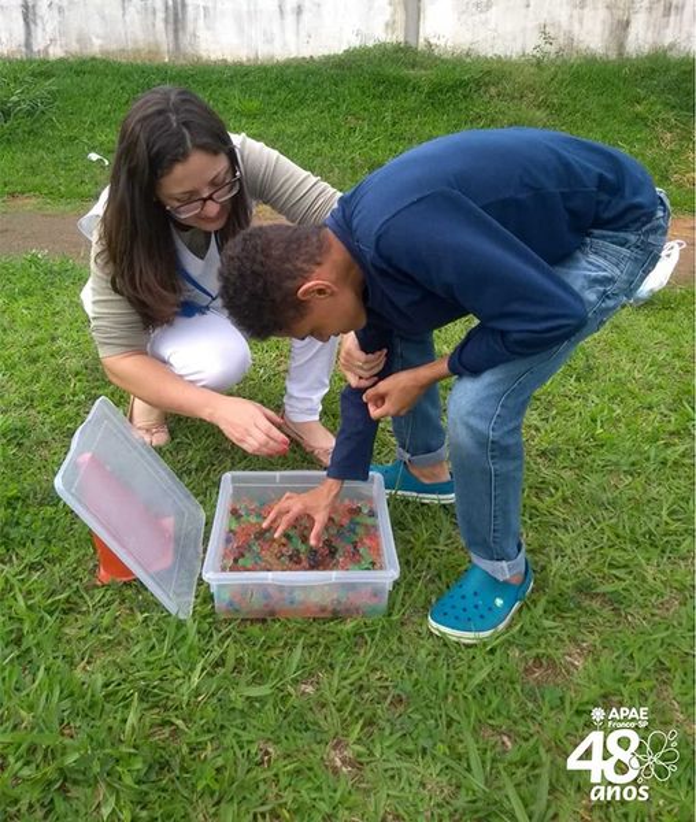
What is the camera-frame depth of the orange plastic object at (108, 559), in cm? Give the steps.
Edge pixels: (92, 536), (133, 580)
Real size across the line of sight ≈ 13.6 cm
Size in pixels = √((133 - 92)² + (580 - 536)²) = 60 px
Focal length ≈ 780 px
Distance from the camera = focal length × real size / size in pixels = 780 × 13.6 / 60 = 176.8 cm
